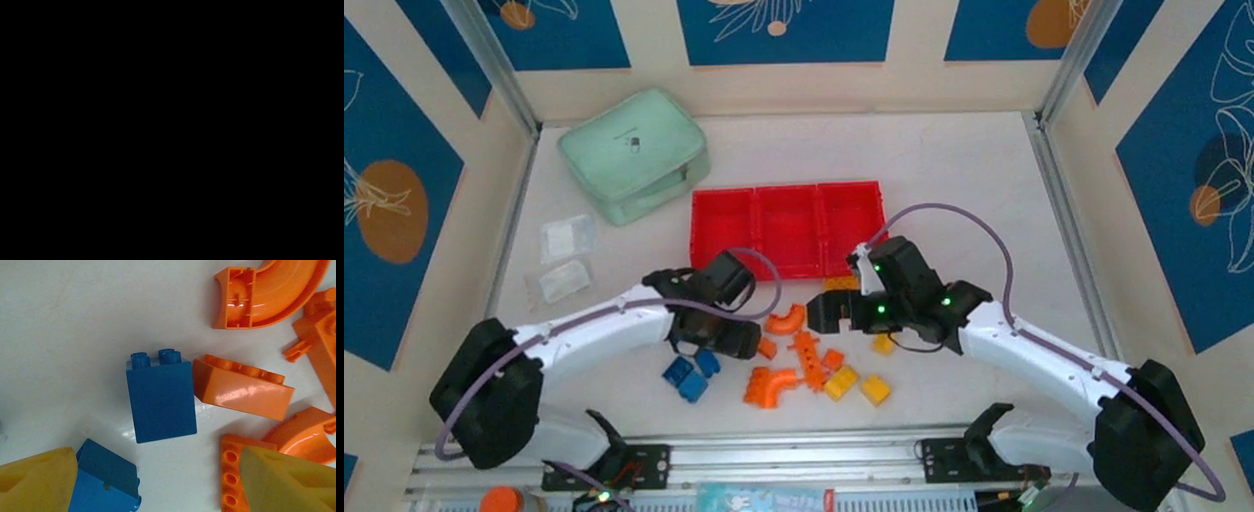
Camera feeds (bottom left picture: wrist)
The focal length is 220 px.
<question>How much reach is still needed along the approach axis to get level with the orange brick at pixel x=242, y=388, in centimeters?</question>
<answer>~3.1 cm</answer>
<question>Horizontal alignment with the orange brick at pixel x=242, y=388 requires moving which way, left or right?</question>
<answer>right</answer>
